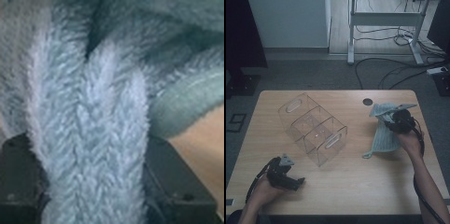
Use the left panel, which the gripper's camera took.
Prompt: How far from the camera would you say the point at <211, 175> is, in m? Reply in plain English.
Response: The point at <211, 175> lies at roughly 0.208 m from the camera.

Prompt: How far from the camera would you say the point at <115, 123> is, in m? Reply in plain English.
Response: The point at <115, 123> lies at roughly 0.090 m from the camera.

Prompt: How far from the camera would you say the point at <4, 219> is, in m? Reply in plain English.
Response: The point at <4, 219> lies at roughly 0.072 m from the camera.

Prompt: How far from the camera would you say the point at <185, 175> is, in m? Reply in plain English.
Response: The point at <185, 175> lies at roughly 0.086 m from the camera.

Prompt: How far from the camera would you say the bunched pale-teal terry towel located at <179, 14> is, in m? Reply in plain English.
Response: The bunched pale-teal terry towel located at <179, 14> lies at roughly 0.092 m from the camera.

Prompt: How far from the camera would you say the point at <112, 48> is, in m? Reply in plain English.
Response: The point at <112, 48> lies at roughly 0.093 m from the camera.

